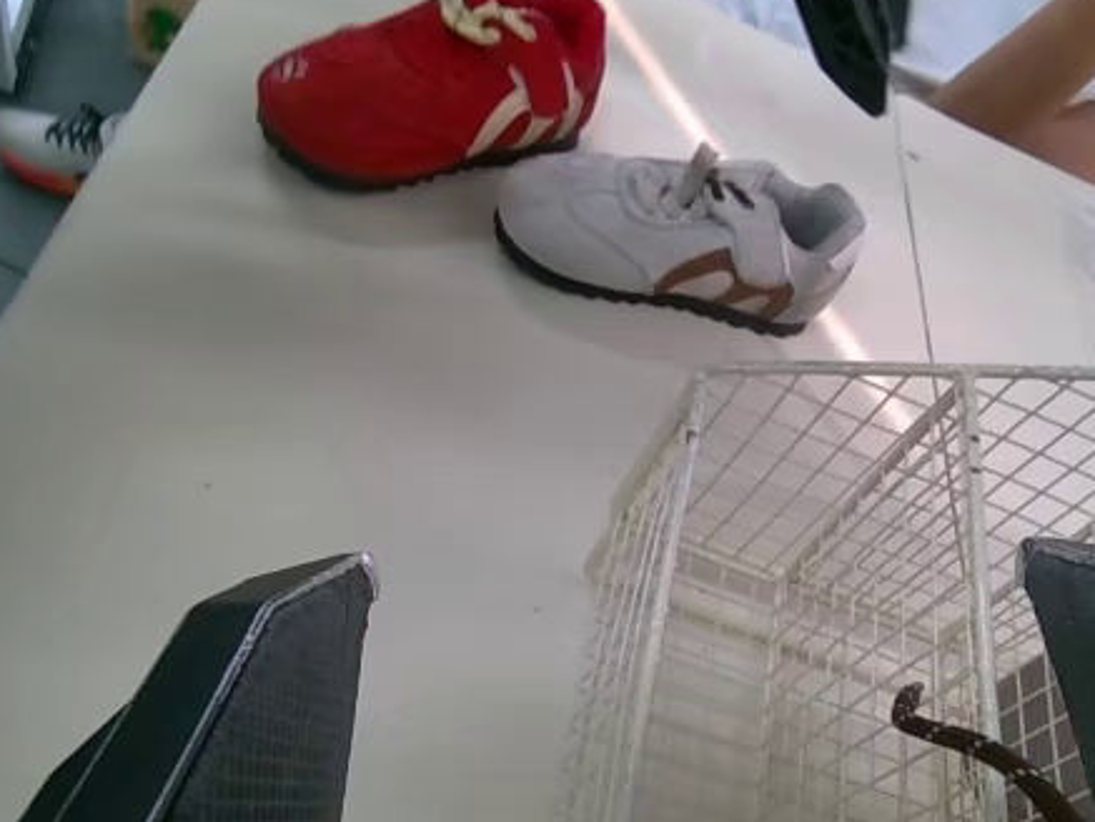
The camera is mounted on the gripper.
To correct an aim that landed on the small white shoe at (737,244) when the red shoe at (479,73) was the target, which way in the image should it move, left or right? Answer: left
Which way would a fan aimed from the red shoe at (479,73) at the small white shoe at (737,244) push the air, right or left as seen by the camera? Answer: right
